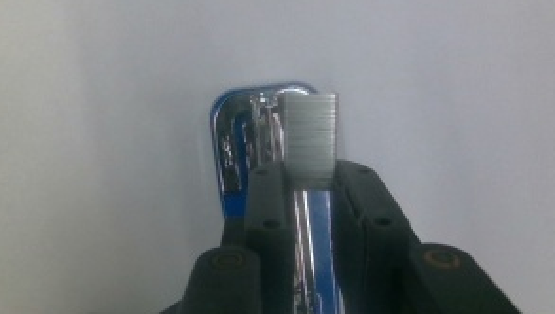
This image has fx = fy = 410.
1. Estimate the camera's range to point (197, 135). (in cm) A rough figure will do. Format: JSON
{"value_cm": 21}
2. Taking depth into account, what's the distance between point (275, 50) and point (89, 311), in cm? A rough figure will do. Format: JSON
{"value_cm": 17}
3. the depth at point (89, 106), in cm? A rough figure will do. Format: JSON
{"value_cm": 21}
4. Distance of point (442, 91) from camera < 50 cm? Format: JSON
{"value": true}
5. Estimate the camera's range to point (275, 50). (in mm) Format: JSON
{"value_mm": 211}
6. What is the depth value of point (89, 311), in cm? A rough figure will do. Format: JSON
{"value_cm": 21}
